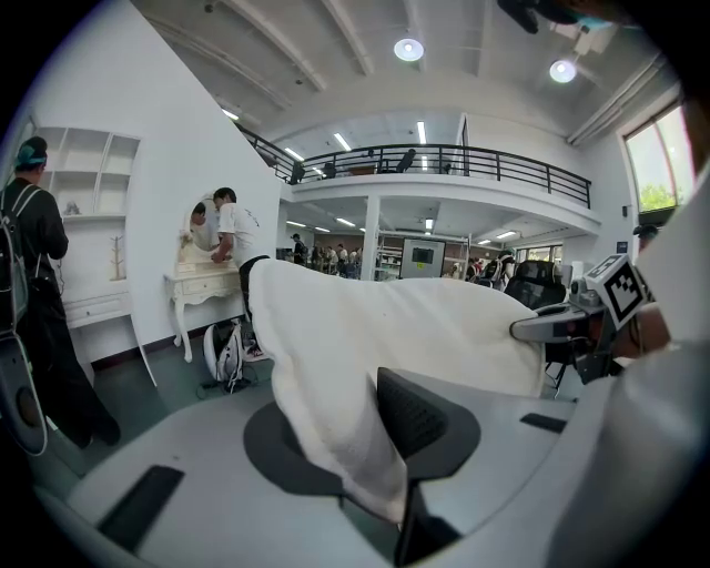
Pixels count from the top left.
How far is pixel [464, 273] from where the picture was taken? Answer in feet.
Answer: 10.2 ft.
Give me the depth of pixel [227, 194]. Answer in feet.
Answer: 3.9 ft.
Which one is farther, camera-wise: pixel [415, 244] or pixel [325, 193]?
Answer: Pixel [325, 193].
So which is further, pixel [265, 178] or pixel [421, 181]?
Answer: Pixel [421, 181].
